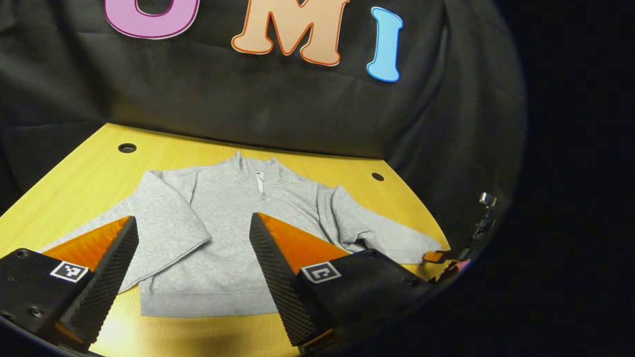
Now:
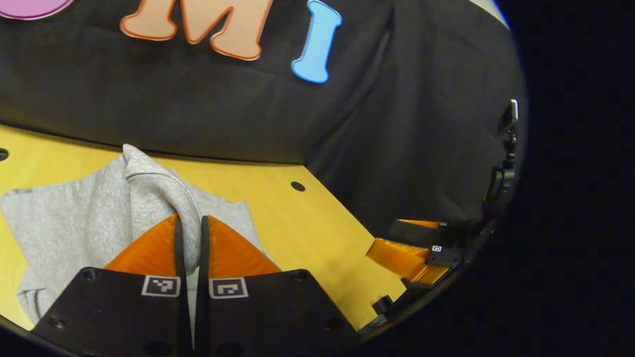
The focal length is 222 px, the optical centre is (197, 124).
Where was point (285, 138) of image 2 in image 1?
[367, 133]
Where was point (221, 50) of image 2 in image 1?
[309, 59]
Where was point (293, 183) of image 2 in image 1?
[373, 174]
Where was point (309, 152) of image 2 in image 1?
[388, 145]
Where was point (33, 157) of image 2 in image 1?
[158, 150]
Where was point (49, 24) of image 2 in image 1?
[168, 42]
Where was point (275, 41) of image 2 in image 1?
[350, 47]
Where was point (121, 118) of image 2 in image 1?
[231, 118]
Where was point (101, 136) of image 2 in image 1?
[213, 134]
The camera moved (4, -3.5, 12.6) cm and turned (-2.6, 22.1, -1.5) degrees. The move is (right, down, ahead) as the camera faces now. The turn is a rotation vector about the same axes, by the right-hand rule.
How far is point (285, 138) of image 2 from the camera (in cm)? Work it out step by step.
Same point in image 1: (367, 133)
Lens distortion: too large to triangulate
Depth by eye ≈ 65.3 cm
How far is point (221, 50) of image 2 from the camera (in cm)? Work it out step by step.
Same point in image 1: (309, 59)
Lens distortion: too large to triangulate
Depth by eye ≈ 48.0 cm
